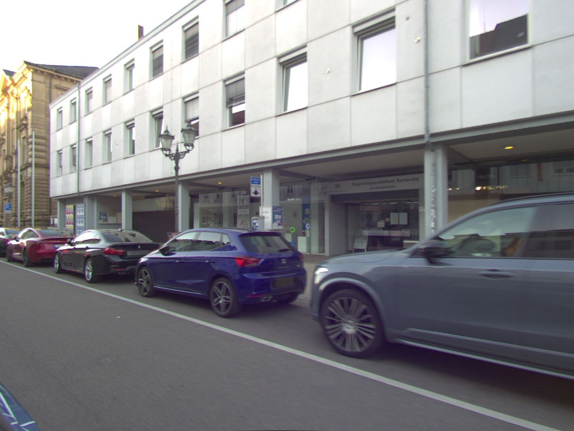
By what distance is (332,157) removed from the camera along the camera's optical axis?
1170cm

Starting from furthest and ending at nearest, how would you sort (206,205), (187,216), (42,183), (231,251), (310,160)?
(42,183) > (206,205) > (187,216) > (310,160) > (231,251)

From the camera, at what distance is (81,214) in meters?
27.9

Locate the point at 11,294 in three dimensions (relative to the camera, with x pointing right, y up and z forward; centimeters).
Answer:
(-594, -166, 765)

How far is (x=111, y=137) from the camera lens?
24.1 m

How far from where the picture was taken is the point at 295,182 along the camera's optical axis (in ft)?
57.4

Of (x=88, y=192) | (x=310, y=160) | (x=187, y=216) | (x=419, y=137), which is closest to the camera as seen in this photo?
(x=419, y=137)

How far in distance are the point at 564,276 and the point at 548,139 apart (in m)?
8.19

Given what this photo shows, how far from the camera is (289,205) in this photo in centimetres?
1960

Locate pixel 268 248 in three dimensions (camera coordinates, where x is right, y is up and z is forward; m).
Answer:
(-0.31, -0.54, 5.98)

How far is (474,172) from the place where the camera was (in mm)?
11906

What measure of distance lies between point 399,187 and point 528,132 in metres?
4.74

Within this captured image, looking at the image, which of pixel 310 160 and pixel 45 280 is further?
pixel 310 160

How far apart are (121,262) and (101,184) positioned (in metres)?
17.1

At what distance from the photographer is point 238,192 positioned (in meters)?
22.1

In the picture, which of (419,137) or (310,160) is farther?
(310,160)

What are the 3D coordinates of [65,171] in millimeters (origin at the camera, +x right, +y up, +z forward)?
(-17758, 3436, 28422)

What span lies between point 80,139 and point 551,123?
2828 cm

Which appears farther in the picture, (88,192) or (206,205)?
(88,192)

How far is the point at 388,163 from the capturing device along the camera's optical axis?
1253cm

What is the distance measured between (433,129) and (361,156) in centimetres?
259

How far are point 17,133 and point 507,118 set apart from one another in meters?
48.6

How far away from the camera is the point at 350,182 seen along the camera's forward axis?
14291 mm
